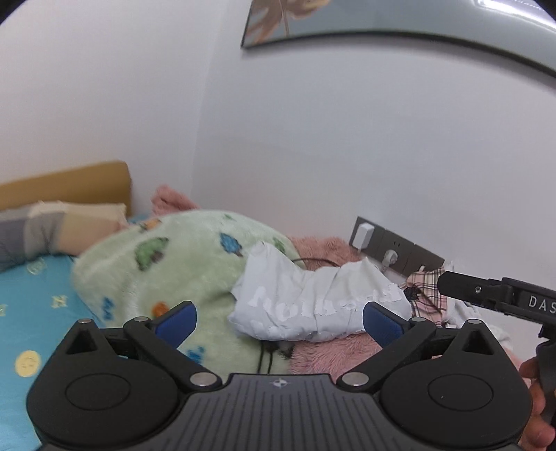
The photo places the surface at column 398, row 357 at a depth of 6.8 cm.
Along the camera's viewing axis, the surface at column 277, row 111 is 82.2 cm out.
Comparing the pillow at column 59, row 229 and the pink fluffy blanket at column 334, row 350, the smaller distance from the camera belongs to the pink fluffy blanket.
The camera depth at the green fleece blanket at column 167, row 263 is 46.4 cm.
